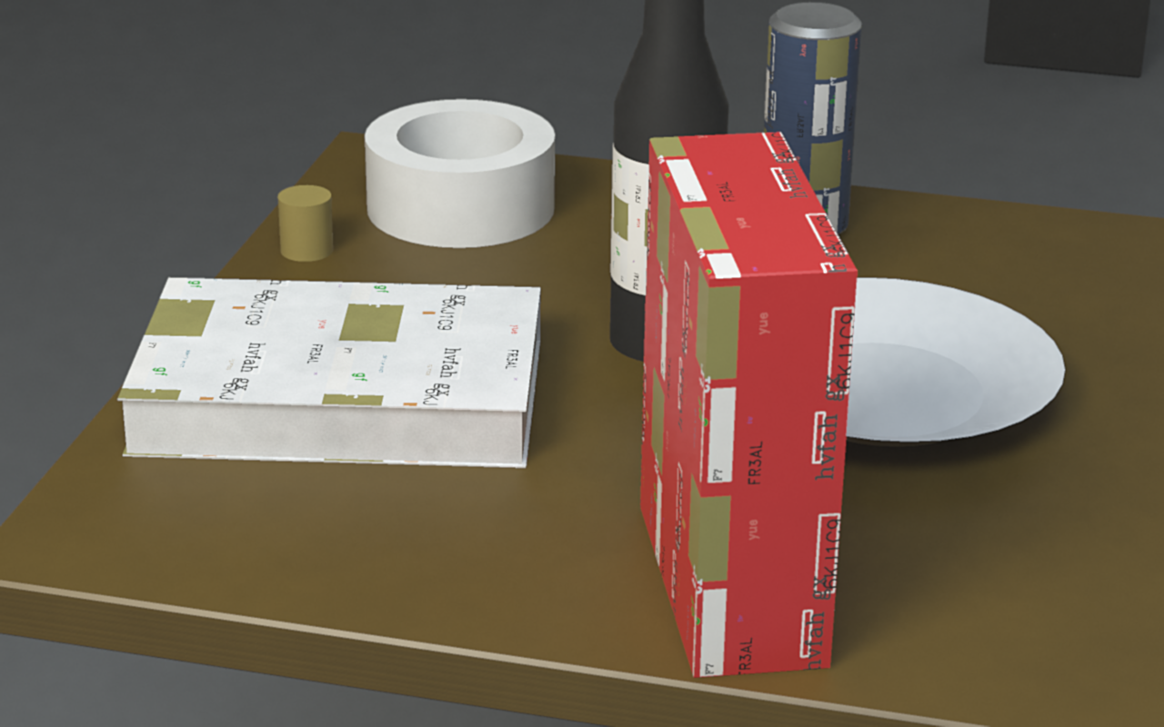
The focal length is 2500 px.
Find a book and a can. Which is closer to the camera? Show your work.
Book: at (336, 373), depth ≈ 125.9 cm
Can: at (816, 96), depth ≈ 143.2 cm
Compare the depths: 125.9 < 143.2
Closer: book
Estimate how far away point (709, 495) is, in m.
1.04
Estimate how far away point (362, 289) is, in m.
1.34
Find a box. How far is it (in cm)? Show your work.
Location: (745, 401)
Edge pixels: (741, 674), (755, 133)
Span in pixels = sqrt((755 - 741)^2 + (674 - 133)^2) = 541 px
True span ≈ 24.0 cm
Depth = focal length * true span / span in pixels = 2500 * 24.0 / 541 = 110.9 cm
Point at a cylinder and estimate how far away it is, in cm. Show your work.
Location: (306, 223)
Edge pixels: (304, 185), (307, 260)
Span in pixels = sqrt((307 - 304)^2 + (260 - 185)^2) = 75 px
True span ≈ 4.4 cm
Depth = focal length * true span / span in pixels = 2500 * 4.4 / 75 = 146.7 cm
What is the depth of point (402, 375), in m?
1.26
